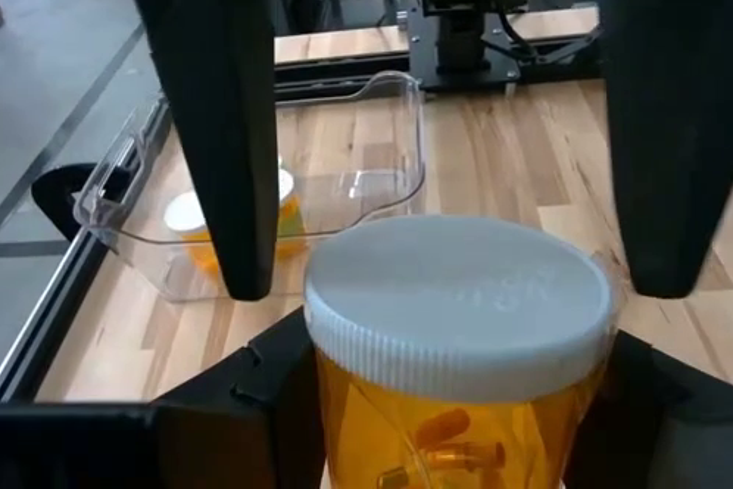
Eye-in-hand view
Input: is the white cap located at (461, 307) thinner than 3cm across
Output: No
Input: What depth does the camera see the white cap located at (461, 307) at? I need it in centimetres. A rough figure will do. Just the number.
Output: 7
